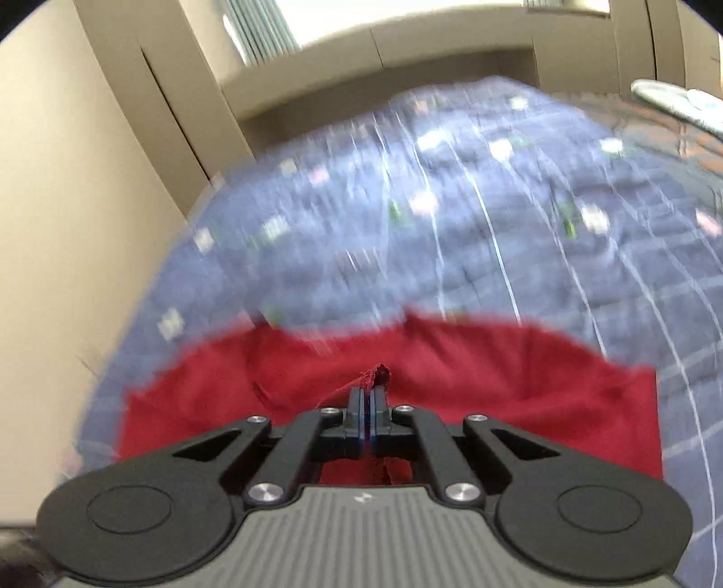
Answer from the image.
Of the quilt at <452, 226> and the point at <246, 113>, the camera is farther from the point at <246, 113>.
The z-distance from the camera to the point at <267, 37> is 1.28 meters.
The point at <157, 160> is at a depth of 1.40 meters.
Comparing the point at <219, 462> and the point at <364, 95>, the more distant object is the point at <364, 95>.
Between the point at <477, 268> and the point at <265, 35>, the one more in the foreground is the point at <477, 268>.
